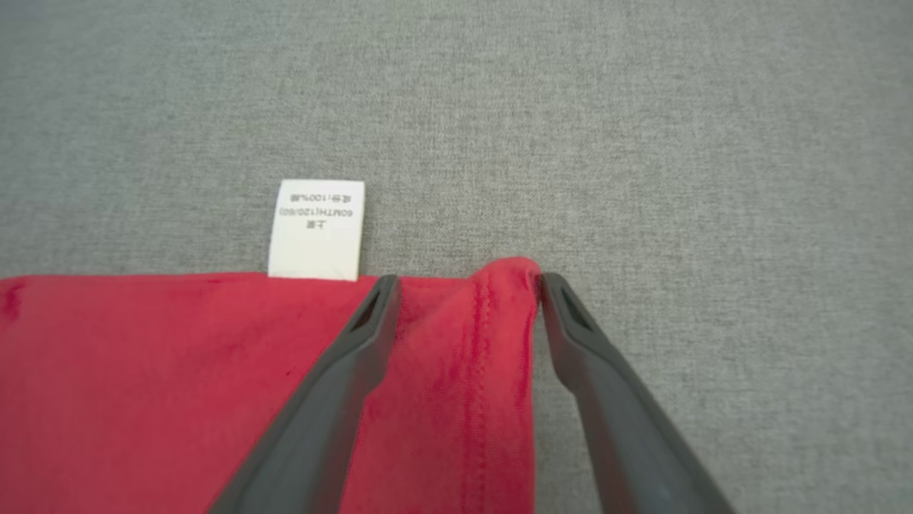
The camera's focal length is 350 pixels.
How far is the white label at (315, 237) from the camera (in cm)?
11.2
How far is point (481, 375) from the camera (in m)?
0.095
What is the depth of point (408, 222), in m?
0.118
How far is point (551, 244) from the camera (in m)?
0.116
